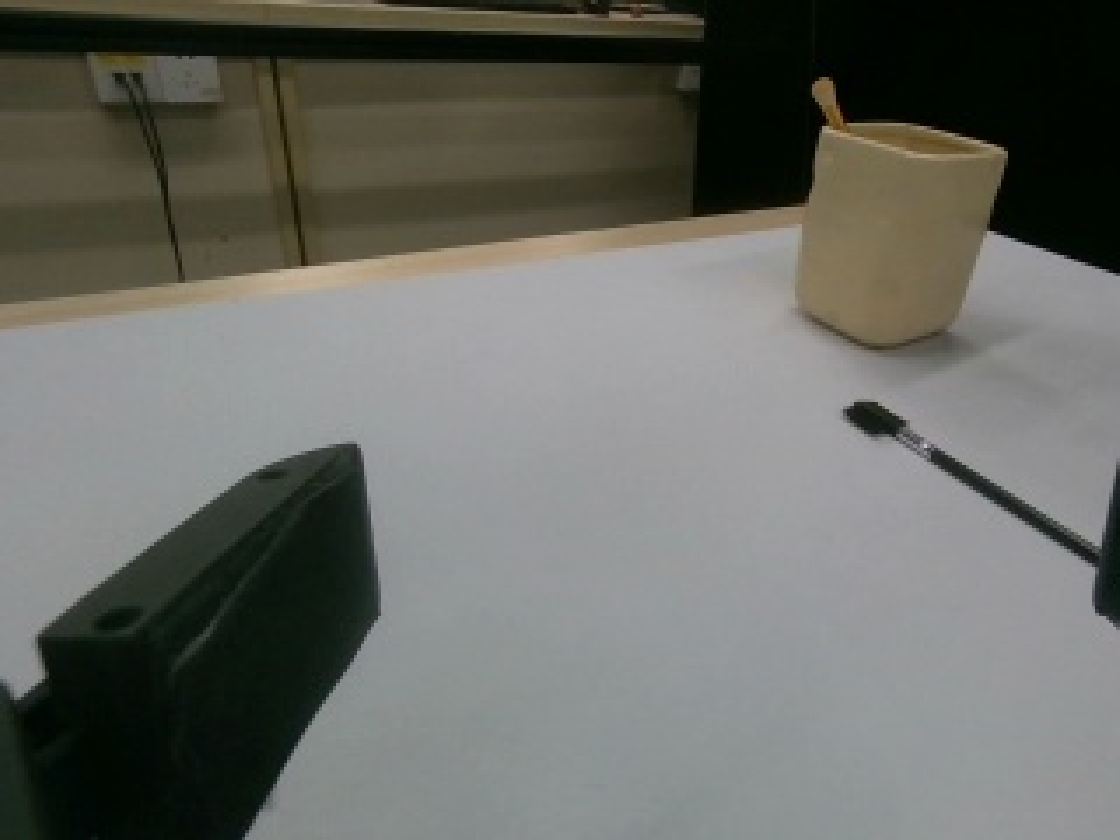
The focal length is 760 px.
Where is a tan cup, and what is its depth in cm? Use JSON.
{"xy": [908, 180], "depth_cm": 38.6}
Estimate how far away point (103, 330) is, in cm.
37.2
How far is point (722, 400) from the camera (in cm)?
37.1
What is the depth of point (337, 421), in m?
0.324
